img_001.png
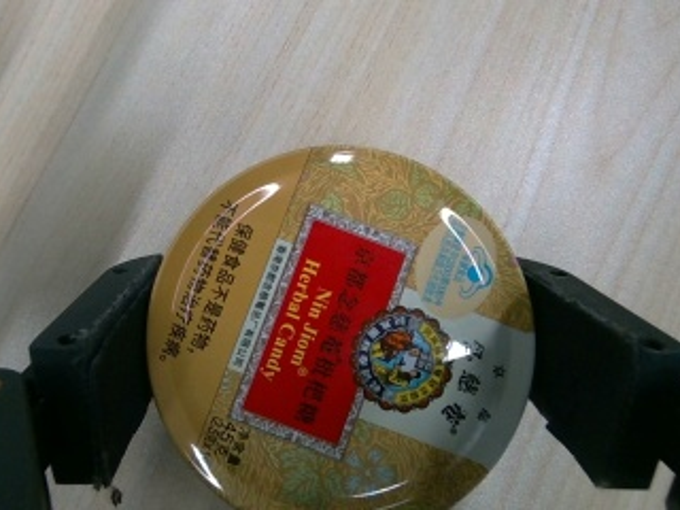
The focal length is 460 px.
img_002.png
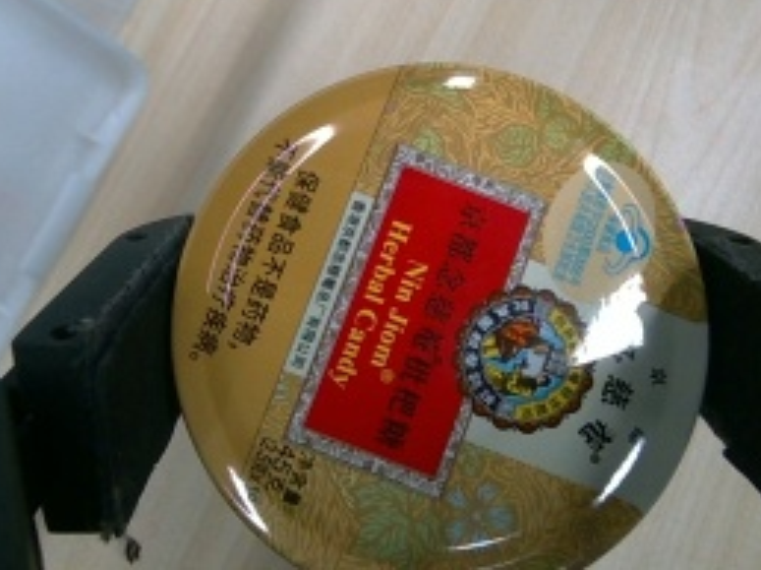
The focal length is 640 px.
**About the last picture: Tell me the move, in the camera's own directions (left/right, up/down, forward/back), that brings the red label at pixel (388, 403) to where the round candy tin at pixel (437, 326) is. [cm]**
0.6 to the right, 0.9 up, 0.1 forward

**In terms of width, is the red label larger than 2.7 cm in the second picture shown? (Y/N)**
N.

